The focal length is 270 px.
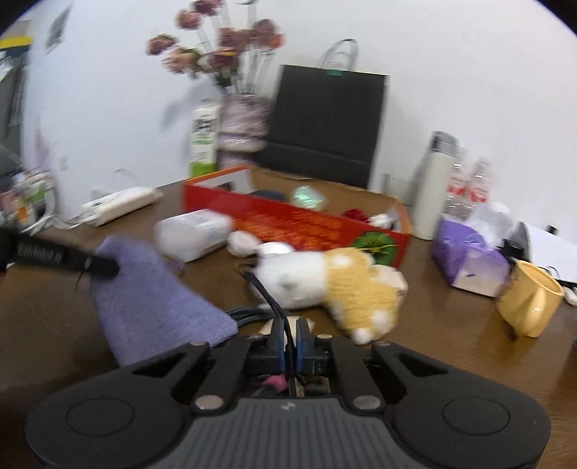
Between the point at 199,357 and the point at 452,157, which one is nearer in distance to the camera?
the point at 199,357

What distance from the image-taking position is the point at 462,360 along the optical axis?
21.5cm

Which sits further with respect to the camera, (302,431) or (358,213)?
(358,213)

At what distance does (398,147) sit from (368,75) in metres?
0.20

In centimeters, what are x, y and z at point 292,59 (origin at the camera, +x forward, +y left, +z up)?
(55.8, -0.5, 52.1)

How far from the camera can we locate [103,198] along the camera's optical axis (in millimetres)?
396

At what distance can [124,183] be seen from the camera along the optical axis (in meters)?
0.94

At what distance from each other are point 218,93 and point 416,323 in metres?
0.78

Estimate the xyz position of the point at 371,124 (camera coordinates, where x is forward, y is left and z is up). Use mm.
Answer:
(481, -167, 276)

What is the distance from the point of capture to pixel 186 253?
0.30 meters

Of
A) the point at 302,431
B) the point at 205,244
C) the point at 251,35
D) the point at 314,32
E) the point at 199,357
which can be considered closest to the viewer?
the point at 302,431

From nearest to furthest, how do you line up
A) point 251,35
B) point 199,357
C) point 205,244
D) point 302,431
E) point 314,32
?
point 302,431 < point 199,357 < point 205,244 < point 251,35 < point 314,32

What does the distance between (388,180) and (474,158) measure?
0.24m

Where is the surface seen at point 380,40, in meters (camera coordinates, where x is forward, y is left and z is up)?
(0.467, -0.221, 0.537)

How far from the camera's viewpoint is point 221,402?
0.182 ft

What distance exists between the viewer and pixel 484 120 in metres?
0.46

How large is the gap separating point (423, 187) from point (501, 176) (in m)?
0.27

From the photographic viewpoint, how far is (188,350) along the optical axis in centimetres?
8.1

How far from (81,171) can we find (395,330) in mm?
1512

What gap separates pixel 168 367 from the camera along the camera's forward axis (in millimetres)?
74

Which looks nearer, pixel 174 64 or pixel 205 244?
pixel 205 244

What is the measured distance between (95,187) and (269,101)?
1009 millimetres

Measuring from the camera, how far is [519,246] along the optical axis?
49.7 centimetres
